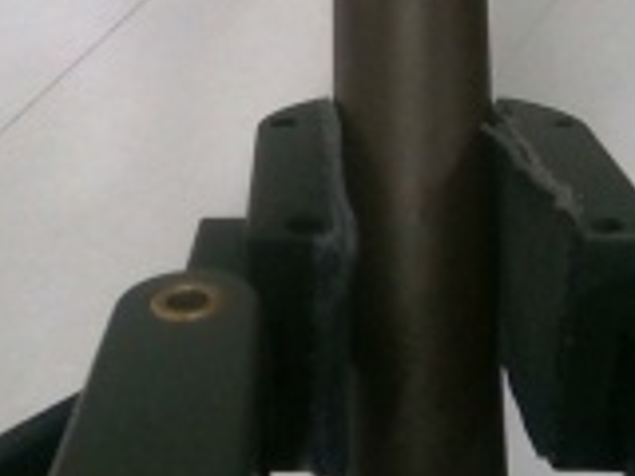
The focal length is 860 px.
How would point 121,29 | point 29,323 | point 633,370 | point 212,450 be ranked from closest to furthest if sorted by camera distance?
point 212,450, point 633,370, point 29,323, point 121,29

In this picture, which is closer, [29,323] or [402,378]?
[402,378]

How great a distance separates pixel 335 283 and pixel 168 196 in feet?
0.461

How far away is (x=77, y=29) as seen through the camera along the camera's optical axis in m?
0.236

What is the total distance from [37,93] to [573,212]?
0.584ft

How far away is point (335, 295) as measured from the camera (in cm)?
7.9

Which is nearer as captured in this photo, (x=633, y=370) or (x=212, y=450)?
(x=212, y=450)

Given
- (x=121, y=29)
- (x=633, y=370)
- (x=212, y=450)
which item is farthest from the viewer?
(x=121, y=29)

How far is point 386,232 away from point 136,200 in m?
0.132

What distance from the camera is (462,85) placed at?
0.092 m

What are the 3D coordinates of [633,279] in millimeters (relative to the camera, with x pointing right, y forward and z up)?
(29, 78, -4)

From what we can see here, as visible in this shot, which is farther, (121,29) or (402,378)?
(121,29)

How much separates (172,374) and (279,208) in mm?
22

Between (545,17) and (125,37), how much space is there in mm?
119

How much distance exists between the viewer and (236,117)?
22.5cm

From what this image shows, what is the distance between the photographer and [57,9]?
23.8cm

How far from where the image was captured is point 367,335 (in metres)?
0.094

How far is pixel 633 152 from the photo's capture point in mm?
229

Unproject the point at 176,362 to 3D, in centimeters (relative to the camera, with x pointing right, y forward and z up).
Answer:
(-1.1, 7.0, -1.0)

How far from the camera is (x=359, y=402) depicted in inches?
3.72

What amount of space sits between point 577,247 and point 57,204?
0.159 metres

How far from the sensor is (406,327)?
9.1cm

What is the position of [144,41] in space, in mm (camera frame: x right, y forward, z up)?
(-46, 235, 53)
